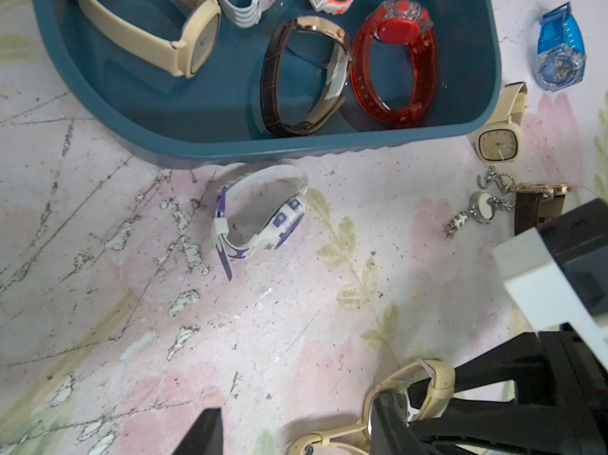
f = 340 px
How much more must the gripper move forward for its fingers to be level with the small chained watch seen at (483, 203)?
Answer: approximately 20.8 cm
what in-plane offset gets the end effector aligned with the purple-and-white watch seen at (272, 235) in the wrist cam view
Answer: left 1.3 cm and up 0.8 cm
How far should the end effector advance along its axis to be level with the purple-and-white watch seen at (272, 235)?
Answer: approximately 9.9 cm
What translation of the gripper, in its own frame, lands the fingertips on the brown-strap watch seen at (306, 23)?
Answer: right 0.5 cm, up 10.2 cm and forward 15.6 cm
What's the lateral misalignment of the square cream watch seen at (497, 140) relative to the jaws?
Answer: right 16.7 cm
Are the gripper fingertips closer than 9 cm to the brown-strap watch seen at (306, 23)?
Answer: no
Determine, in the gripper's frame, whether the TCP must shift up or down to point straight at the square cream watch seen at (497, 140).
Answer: up
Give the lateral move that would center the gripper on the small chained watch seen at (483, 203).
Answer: right 16.0 cm
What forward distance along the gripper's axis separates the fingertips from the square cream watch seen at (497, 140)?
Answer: approximately 22.3 cm
